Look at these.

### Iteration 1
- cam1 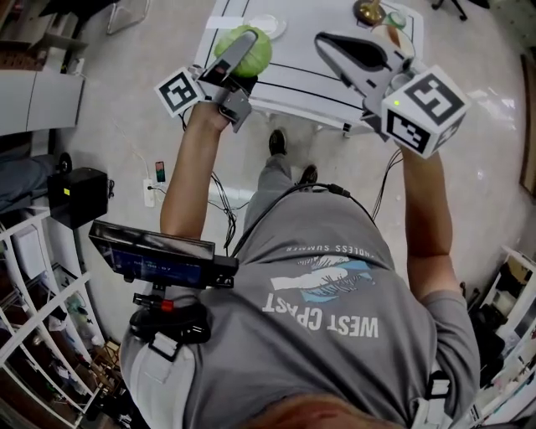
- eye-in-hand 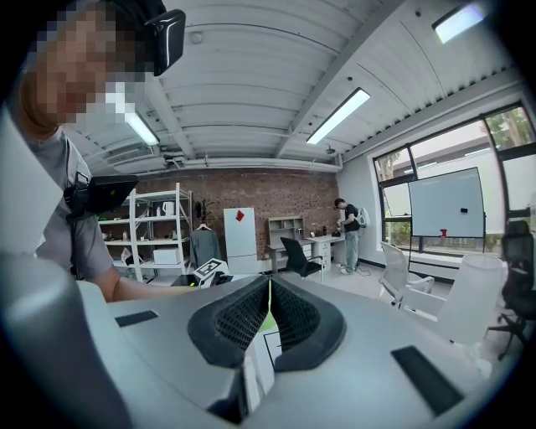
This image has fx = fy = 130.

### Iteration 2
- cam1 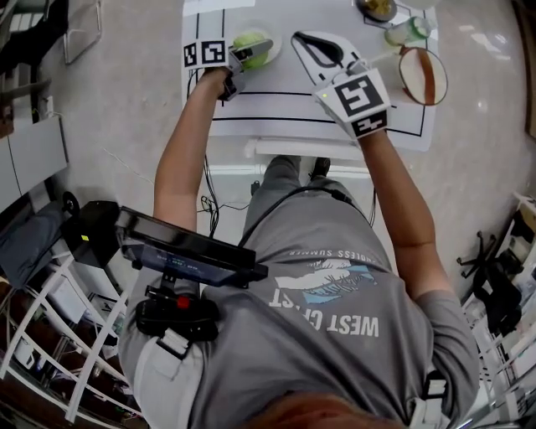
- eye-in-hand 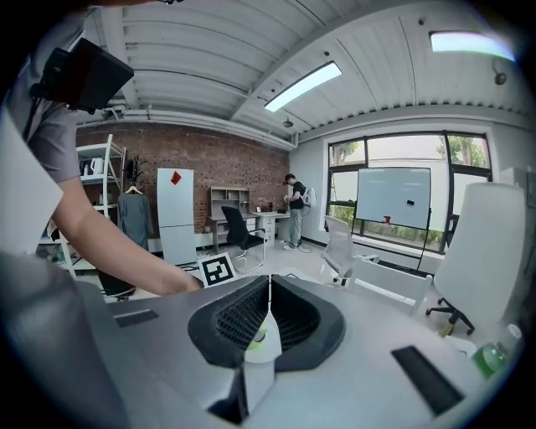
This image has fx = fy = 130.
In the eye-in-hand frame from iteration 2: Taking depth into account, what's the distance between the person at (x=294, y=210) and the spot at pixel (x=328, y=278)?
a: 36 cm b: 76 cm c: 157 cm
c
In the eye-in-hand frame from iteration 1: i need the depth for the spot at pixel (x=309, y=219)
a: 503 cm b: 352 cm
b
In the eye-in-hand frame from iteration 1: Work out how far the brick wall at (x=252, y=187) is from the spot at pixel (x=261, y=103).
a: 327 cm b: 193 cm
b
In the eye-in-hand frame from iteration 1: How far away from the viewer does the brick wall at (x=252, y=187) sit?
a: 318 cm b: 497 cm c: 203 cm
a
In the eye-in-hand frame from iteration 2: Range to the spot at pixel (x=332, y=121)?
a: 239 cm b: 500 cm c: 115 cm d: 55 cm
a
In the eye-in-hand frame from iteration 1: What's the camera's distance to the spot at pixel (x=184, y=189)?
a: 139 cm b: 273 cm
b
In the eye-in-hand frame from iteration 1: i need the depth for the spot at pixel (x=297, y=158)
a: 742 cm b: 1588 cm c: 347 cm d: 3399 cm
c
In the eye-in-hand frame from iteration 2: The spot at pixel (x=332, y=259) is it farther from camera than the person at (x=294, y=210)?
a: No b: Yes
a
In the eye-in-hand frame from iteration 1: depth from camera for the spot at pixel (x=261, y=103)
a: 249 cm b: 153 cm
b
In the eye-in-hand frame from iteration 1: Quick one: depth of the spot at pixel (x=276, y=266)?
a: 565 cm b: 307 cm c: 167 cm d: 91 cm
b
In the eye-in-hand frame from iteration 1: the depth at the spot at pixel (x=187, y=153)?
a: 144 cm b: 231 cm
b
